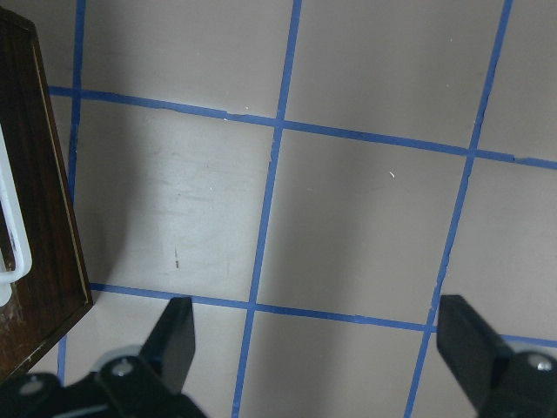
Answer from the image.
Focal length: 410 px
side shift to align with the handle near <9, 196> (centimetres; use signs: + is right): -23.8
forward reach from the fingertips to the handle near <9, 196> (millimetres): 168
